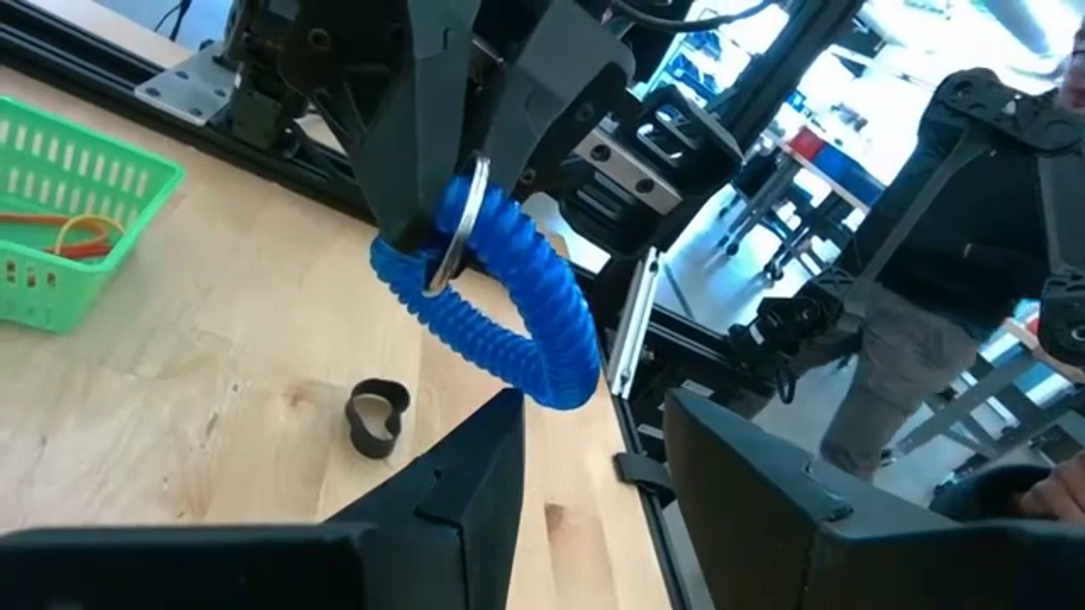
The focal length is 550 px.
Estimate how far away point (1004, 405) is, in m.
2.886
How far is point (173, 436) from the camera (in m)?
0.262
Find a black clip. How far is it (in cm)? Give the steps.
Location: (375, 448)
Edge pixels: (362, 453), (385, 380)
Apparent size = √((385 − 362)² + (453 − 380)²) = 77 px
True size ≈ 4.7 cm
Distance from the camera = focal length × true size / apparent size = 550 × 4.7 / 77 = 33.6 cm
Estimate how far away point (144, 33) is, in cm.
50.9
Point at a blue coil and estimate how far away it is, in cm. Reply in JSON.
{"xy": [548, 365], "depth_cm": 9.6}
